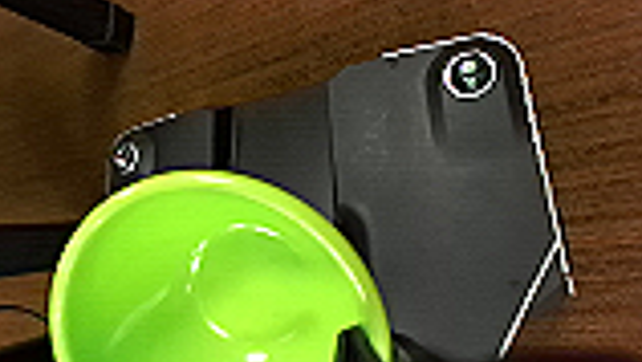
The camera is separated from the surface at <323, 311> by 6.2 in.
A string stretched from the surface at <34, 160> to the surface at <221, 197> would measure 50.1 in.
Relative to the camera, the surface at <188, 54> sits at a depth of 31.9 in.
